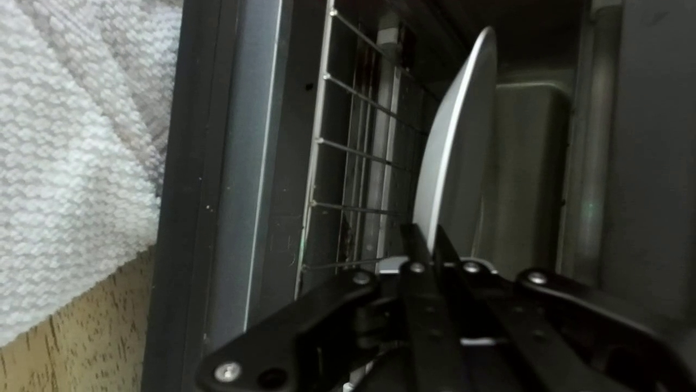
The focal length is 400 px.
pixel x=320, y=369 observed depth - 0.104 m
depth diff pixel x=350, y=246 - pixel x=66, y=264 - 0.134 m
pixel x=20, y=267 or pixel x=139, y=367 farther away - pixel x=139, y=367
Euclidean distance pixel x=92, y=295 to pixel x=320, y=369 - 0.116 m
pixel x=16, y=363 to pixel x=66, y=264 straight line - 0.044 m
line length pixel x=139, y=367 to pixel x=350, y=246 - 0.140 m
